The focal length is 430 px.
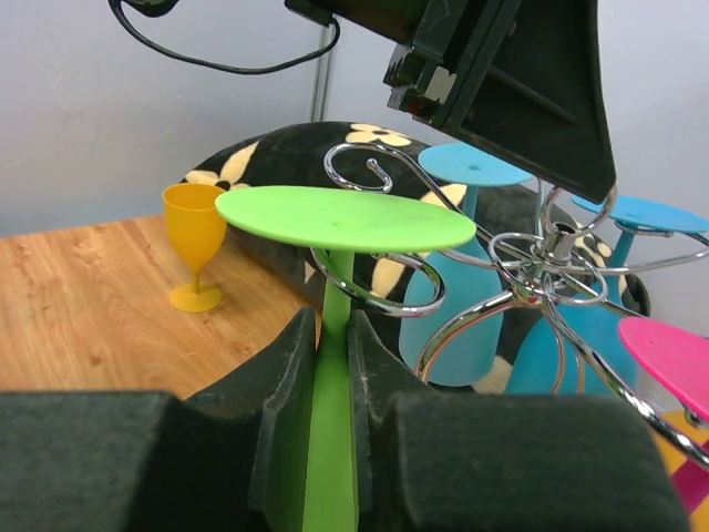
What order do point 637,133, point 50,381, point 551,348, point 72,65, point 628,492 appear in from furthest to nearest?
point 72,65 → point 637,133 → point 50,381 → point 551,348 → point 628,492

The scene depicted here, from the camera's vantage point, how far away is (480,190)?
1.691 ft

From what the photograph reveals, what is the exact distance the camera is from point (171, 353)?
0.544 m

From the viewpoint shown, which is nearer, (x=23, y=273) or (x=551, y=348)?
(x=551, y=348)

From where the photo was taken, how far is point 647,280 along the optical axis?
593 millimetres

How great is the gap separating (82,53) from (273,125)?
386 millimetres

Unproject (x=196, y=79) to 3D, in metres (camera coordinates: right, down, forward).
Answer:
(-0.296, -0.352, 0.819)

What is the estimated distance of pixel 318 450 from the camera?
12.3 centimetres

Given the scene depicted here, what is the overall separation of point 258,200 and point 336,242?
3.2 cm

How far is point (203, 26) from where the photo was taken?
2.564 feet

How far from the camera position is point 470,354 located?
0.331 metres

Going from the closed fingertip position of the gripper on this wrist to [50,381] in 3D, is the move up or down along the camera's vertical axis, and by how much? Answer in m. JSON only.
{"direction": "down", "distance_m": 0.113}

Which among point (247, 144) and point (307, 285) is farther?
point (247, 144)

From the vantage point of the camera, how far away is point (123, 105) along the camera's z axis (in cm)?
76.0

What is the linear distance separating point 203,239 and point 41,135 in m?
0.396

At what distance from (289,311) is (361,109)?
501 mm

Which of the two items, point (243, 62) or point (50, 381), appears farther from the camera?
point (243, 62)

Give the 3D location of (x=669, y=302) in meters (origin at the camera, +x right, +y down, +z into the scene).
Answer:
(0.432, 0.053, 0.578)

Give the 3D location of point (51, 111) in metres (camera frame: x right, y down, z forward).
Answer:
(-0.491, -0.249, 0.698)

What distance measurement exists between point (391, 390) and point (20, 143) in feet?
2.776

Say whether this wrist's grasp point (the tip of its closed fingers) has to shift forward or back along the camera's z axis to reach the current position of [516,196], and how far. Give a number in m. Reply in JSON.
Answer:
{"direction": "forward", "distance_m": 0.367}

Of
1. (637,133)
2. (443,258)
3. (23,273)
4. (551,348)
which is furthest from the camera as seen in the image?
(23,273)

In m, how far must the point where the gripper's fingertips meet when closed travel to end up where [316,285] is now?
0.470

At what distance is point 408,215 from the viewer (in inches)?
4.98

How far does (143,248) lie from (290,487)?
28.97 inches

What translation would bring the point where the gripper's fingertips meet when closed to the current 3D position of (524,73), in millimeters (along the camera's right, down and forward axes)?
(69, -87, 4)

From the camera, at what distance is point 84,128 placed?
739mm
